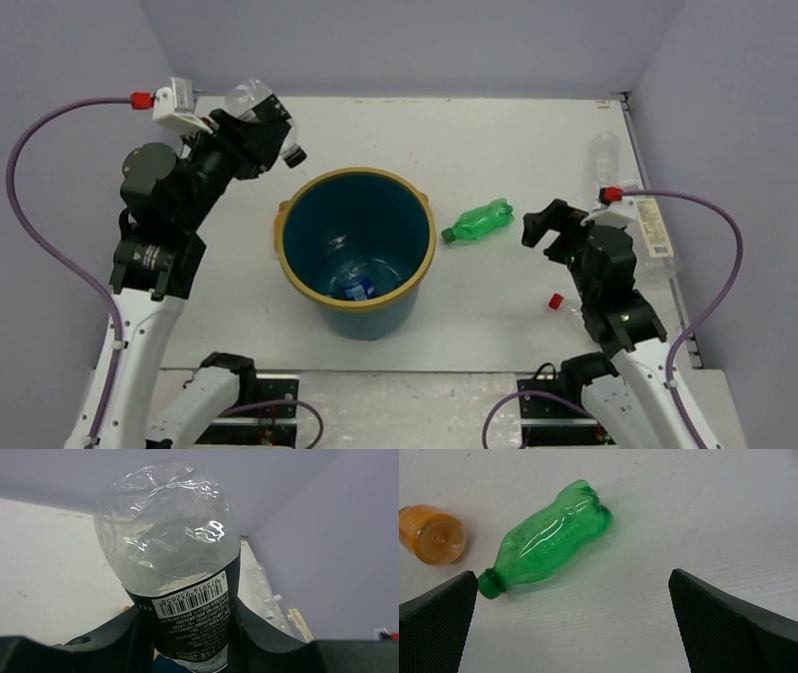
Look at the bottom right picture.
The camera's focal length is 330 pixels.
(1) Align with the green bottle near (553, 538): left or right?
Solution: left
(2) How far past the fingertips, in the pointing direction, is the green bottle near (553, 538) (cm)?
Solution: roughly 12.2 cm
